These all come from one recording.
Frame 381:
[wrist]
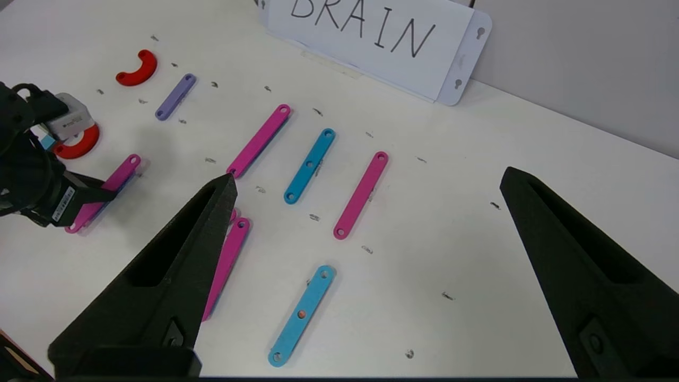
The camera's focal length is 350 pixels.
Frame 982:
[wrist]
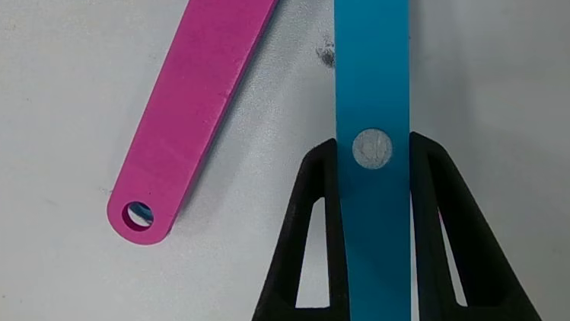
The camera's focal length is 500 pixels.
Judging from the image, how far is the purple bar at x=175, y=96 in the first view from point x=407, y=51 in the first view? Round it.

0.34 m

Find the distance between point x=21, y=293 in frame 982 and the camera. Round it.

0.18 m

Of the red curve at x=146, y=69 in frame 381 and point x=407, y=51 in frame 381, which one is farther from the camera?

The red curve at x=146, y=69 in frame 381

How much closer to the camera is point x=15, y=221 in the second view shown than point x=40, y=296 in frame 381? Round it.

0.25 m

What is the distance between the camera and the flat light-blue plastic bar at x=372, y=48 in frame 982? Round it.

0.12 m

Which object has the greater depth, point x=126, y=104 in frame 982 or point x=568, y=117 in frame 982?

Point x=126, y=104 in frame 982

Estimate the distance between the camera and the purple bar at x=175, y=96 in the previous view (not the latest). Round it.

0.52 m

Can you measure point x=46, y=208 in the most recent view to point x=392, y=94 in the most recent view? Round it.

0.12 m

